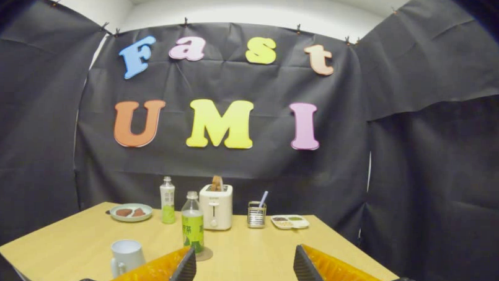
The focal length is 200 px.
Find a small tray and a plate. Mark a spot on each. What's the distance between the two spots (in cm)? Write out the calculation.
Small tray: pixel (289, 223), depth ≈ 80.4 cm
Plate: pixel (130, 213), depth ≈ 77.5 cm
Gap in the image plane ≈ 71.0 cm
Depth gap = 80.4 - 77.5 = 2.9 cm
Total distance = √(gap in the image plane² + depth gap²) = √(71.0² + 2.9²) = 71.1 cm
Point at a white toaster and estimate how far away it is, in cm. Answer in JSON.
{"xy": [216, 207], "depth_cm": 74.7}
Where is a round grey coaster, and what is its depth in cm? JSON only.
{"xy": [206, 254], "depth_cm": 52.8}
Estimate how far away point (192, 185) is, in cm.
101.9
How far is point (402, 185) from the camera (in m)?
0.767
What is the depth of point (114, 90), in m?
0.952
